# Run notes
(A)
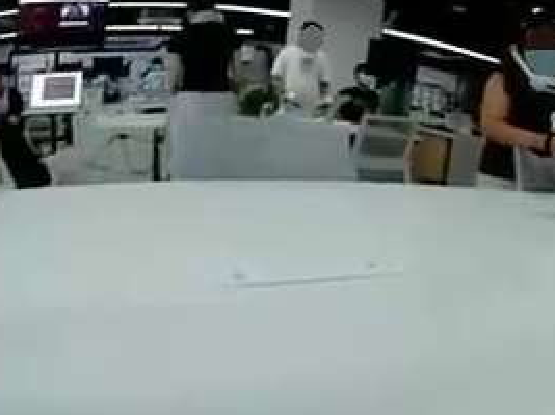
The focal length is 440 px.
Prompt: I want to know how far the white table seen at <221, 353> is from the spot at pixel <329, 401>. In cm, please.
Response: About 12.1 centimetres.

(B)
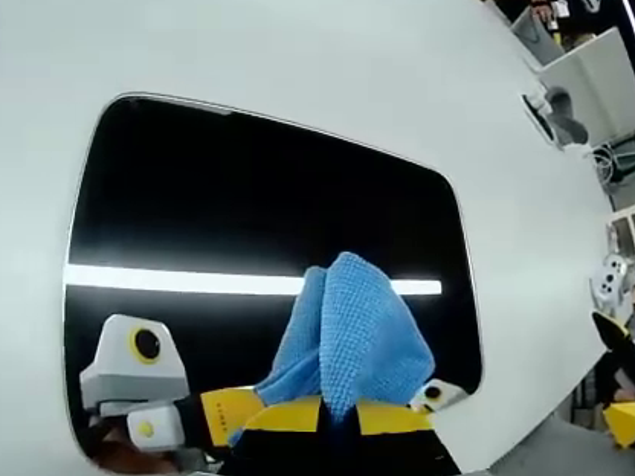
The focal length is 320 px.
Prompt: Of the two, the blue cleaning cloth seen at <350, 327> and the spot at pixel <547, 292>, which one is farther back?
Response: The spot at pixel <547, 292>, it's more distant.

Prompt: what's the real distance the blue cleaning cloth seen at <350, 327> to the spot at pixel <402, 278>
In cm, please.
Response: Straight line: 6.7 centimetres.

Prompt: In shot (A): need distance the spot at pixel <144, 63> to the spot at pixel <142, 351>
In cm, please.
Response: 529.1 centimetres or so.

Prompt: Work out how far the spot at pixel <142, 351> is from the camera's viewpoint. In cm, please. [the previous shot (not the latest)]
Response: Its depth is about 40.8 centimetres.

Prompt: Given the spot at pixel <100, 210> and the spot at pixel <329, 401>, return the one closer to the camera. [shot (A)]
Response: It looks like the spot at pixel <329, 401> is nearer.

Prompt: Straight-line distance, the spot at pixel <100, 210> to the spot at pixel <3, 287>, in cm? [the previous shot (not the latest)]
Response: I'd say 38.8 centimetres.

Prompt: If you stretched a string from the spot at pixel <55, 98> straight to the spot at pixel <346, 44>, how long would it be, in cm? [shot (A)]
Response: 358.3 centimetres

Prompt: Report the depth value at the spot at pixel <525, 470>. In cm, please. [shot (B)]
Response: Estimated at 18.0 centimetres.

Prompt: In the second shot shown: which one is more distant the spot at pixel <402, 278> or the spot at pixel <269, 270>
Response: The spot at pixel <402, 278> lies farther out.

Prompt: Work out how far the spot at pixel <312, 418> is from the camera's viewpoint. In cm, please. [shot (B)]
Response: Roughly 9.3 centimetres.

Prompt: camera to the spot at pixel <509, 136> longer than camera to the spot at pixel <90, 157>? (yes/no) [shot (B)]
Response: Yes

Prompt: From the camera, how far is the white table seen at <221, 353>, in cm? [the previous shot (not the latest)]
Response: Roughly 41.1 centimetres.

